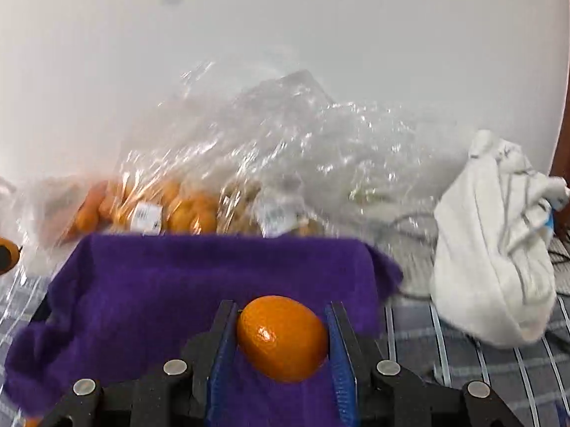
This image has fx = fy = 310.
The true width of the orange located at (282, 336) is 3 cm.
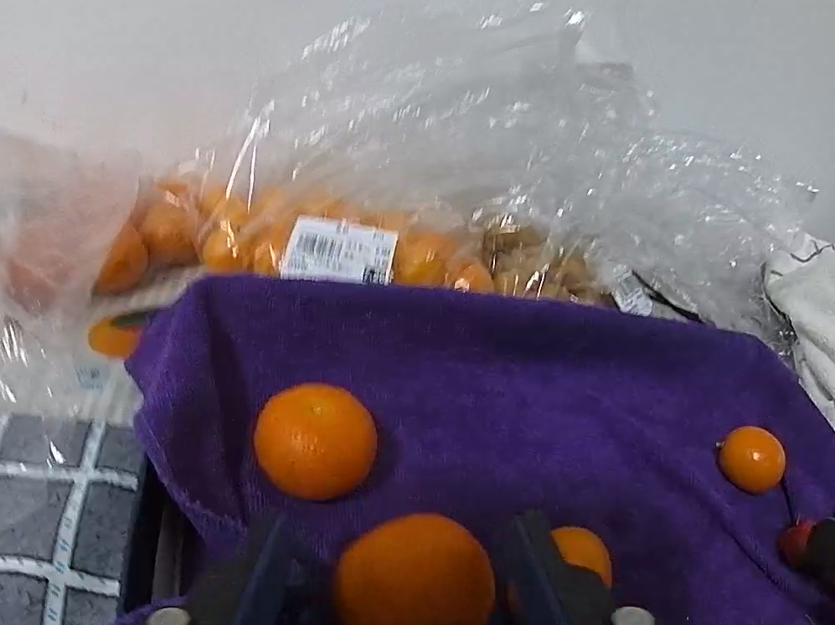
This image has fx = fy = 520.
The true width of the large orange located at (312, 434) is 4 cm.
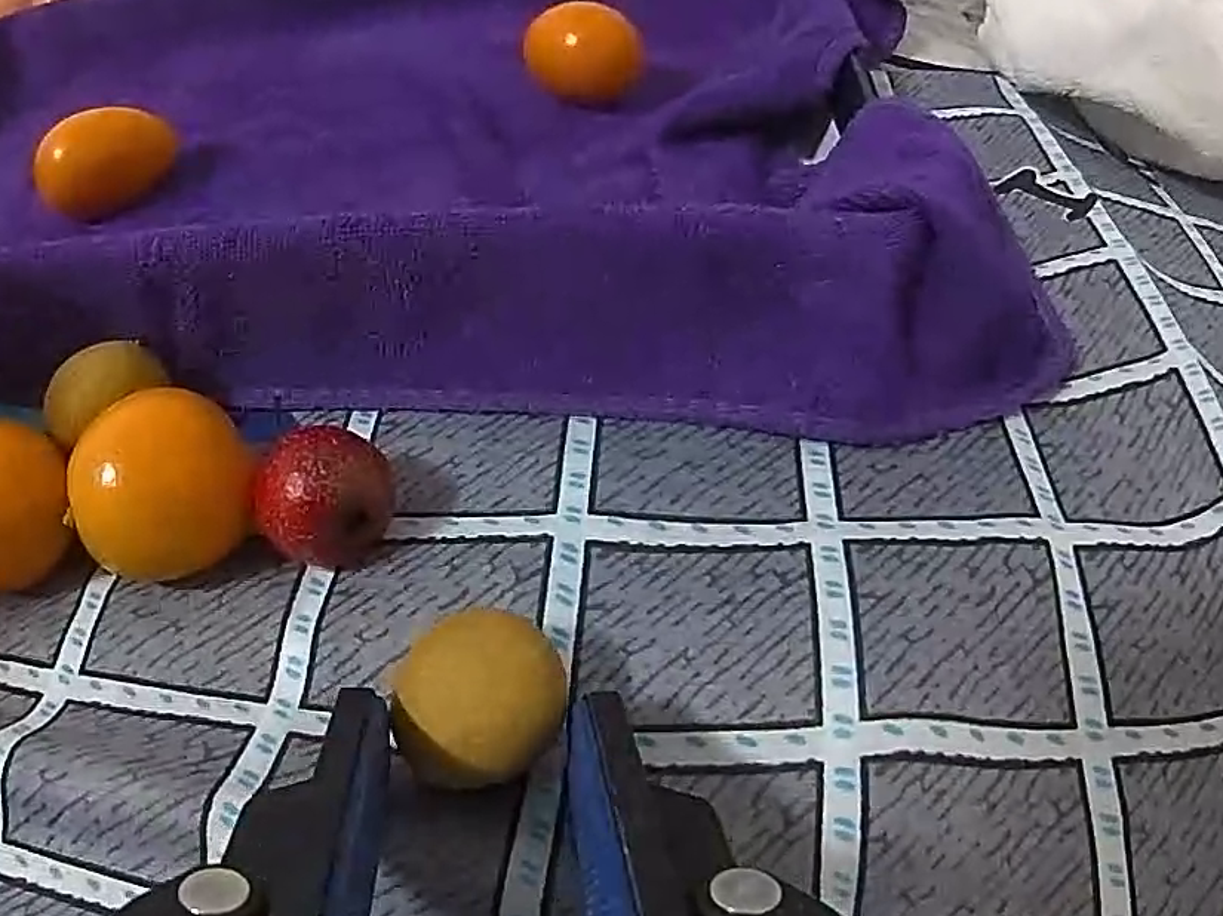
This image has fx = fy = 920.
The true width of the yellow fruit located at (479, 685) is 2 cm.
